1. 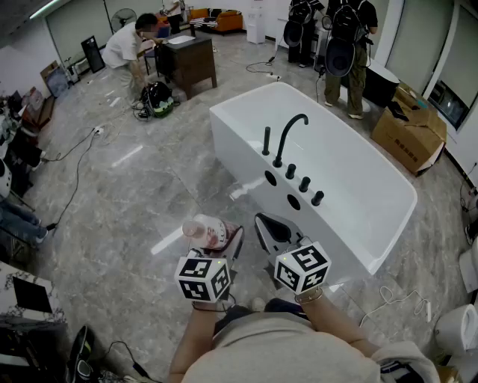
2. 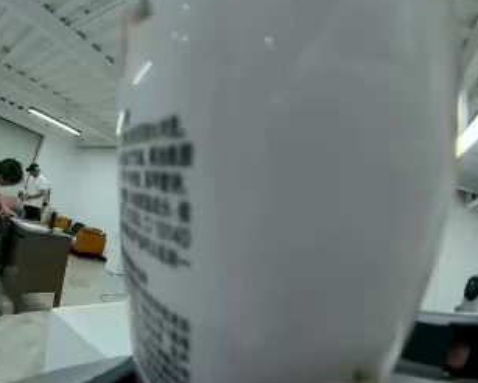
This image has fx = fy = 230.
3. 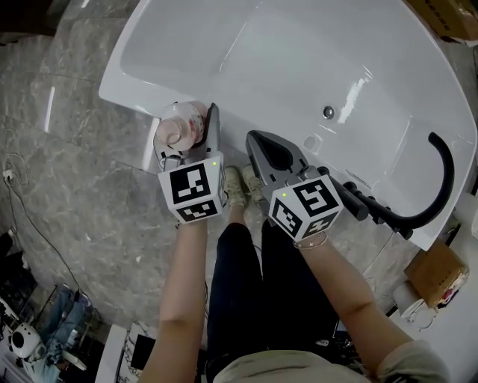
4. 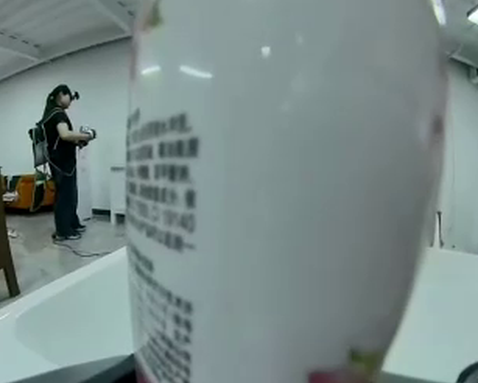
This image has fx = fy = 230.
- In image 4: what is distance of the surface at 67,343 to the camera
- About 0.18 meters from the camera.
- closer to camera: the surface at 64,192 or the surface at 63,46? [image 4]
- The surface at 64,192 is nearer.
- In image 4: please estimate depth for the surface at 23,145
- Depth: 3.43 meters.
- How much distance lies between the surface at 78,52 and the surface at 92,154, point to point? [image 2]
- 3.84 meters
